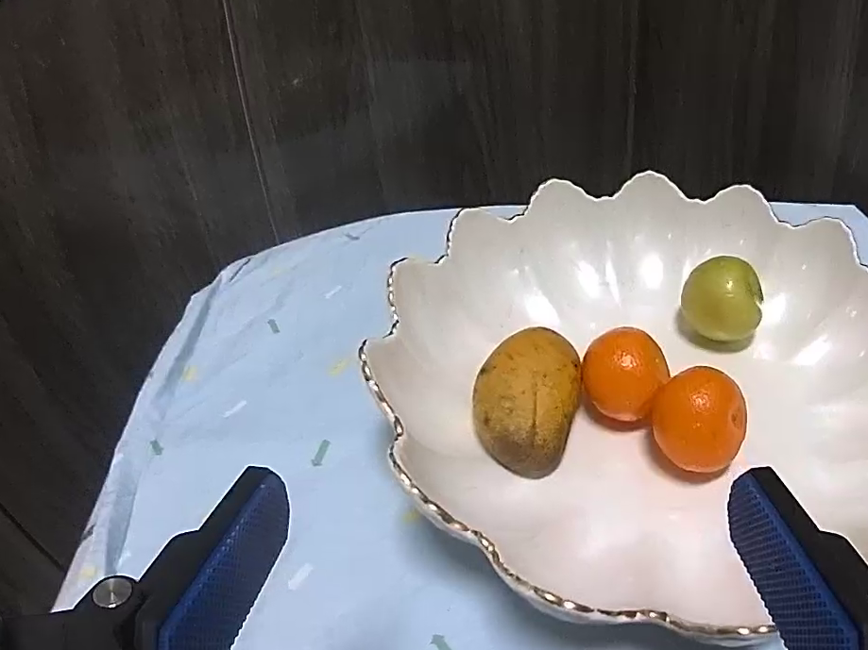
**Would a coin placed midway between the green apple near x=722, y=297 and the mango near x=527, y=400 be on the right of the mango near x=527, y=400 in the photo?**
Yes

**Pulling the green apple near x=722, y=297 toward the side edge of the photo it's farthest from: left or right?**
Left

